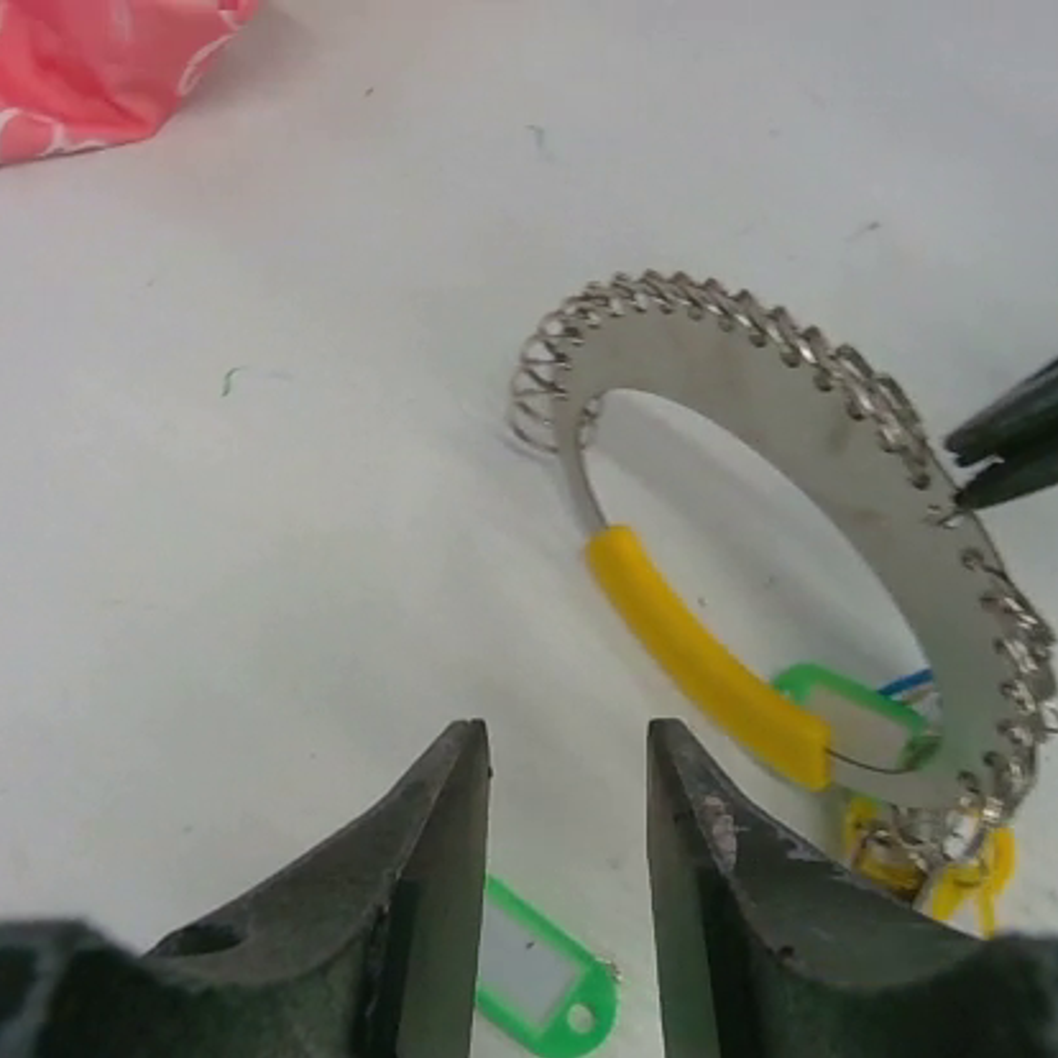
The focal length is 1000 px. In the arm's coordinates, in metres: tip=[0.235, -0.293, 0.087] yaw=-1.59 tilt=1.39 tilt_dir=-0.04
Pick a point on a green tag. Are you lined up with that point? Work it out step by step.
Green tag: pixel (545, 990)
Spot straight below the gripper: (527, 868)
Gap right in the picture ~ 0.003 m
Gap up in the picture ~ -0.025 m
Picture right, in the arm's axes = (cos(yaw), sin(yaw)) = (cos(-1.59), sin(-1.59)) = (-0.019, -1.000)
Picture up, in the arm's axes = (-sin(yaw), cos(yaw)) = (1.000, -0.019)
Move = gap right * picture right + gap up * picture up = 0.003 * (-0.019, -1.000) + (-0.025) * (1.000, -0.019) = (-0.025, -0.003) m
New position = tip + move = (0.235, -0.293) + (-0.025, -0.003) = (0.210, -0.296) m
Distance to move = sqrt((-0.025)**2 + (-0.003)**2) = 0.025 m
Lined up (within 0.02 m)? 0.025 >= 0.02, so no
